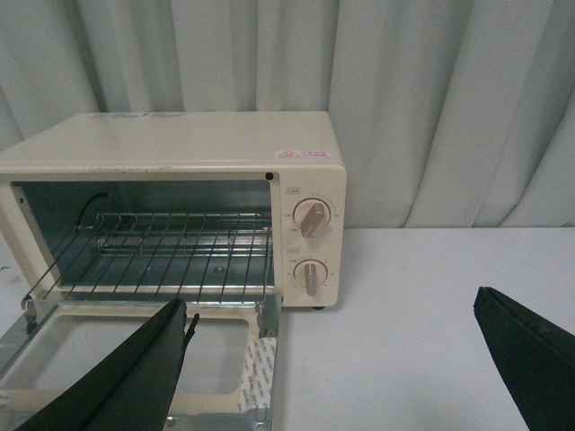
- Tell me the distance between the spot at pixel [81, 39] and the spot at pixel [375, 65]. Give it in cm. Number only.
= 38.5
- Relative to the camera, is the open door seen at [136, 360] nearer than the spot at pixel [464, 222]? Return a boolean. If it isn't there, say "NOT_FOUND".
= true
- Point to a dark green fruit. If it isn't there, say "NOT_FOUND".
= NOT_FOUND
